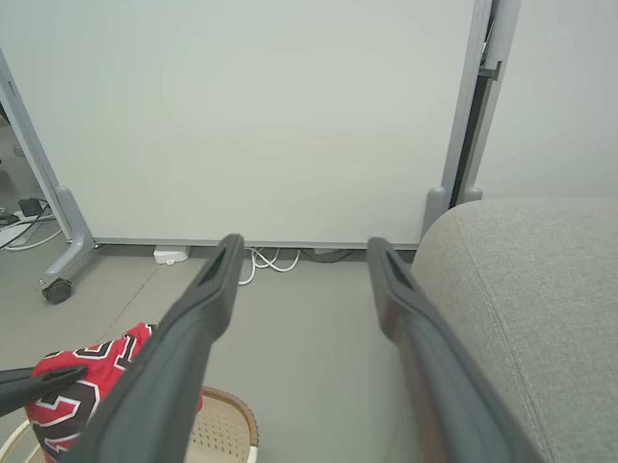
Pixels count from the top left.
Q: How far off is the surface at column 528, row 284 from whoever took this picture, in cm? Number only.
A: 29.6
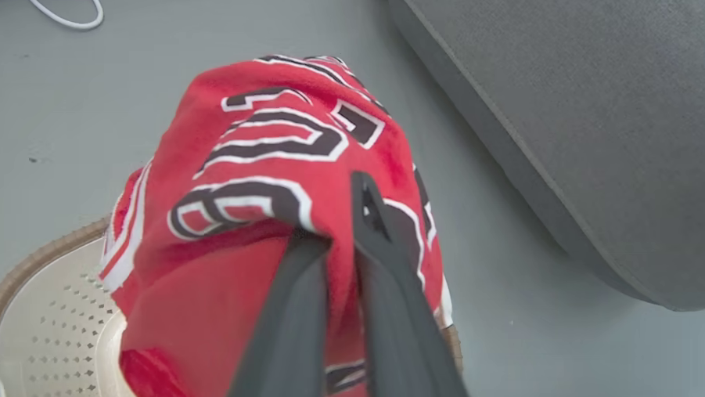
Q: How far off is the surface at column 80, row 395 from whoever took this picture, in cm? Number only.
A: 32.1
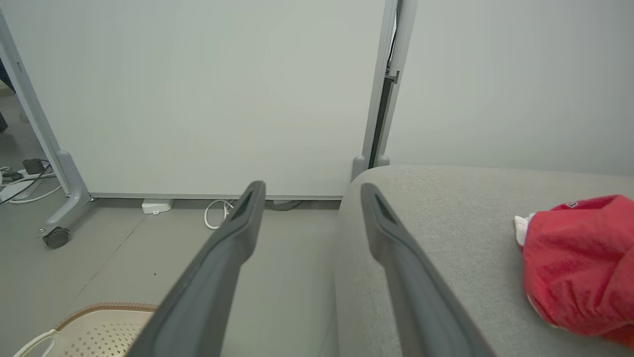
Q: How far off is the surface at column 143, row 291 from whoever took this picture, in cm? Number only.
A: 60.3
